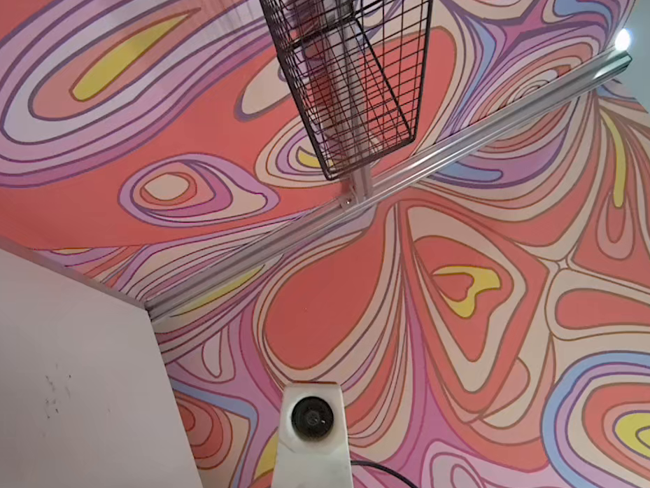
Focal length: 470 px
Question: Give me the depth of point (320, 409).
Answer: Maybe 23.3 cm.

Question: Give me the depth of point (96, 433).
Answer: Maybe 52.1 cm.

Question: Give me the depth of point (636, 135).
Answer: Maybe 86.6 cm.

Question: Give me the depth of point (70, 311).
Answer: Maybe 58.8 cm.

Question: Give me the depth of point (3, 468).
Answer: Maybe 37.6 cm.

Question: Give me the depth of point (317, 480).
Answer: Maybe 21.3 cm.

